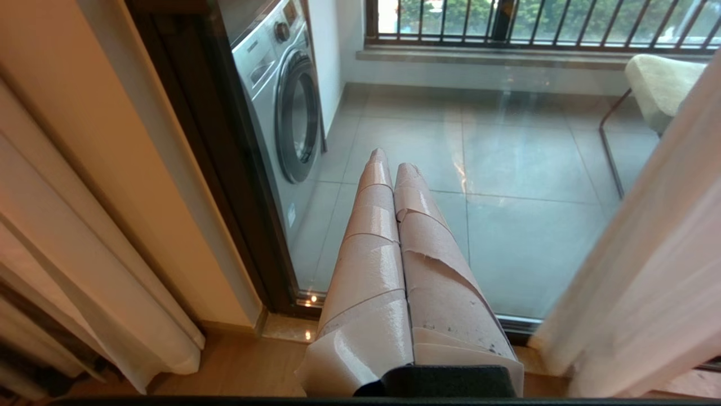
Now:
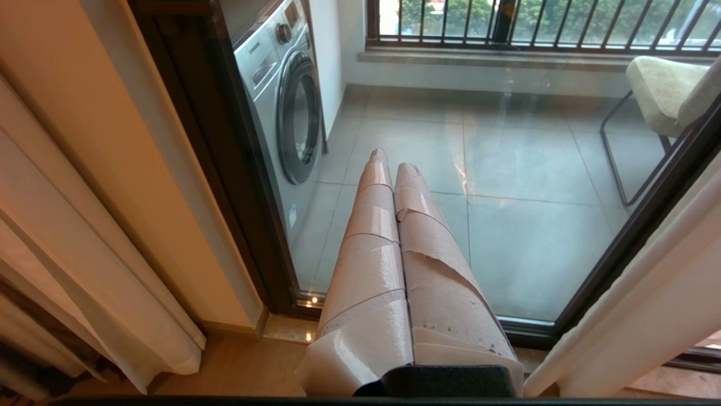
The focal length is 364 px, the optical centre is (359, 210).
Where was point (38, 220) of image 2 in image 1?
[35, 220]
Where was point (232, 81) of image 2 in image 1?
[230, 80]
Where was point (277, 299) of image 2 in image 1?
[277, 298]
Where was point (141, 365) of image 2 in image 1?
[140, 365]
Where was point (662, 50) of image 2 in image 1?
[661, 48]
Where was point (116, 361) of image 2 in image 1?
[115, 361]
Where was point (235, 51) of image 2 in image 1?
[233, 49]
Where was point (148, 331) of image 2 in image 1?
[147, 331]
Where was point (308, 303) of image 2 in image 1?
[308, 302]
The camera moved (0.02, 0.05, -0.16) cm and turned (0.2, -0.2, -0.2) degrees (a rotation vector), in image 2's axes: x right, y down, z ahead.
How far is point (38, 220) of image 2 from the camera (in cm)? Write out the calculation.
Match in image 1: (35, 220)
Lens distortion: small
Corrected for the turn = (35, 220) rotated by (-0.2, 0.2, 0.2) degrees = (37, 220)
Disparity in x = 37 − 38 = -1 px, too small to triangulate
Estimated depth ≈ 57.9 cm
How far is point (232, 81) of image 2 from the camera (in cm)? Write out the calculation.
Match in image 1: (230, 80)
Lens distortion: small
Corrected for the turn = (230, 80) rotated by (-0.2, 0.2, 0.2) degrees = (232, 81)
Disparity in x = 232 − 232 = 0 px, too small to triangulate
Estimated depth ≈ 57.7 cm
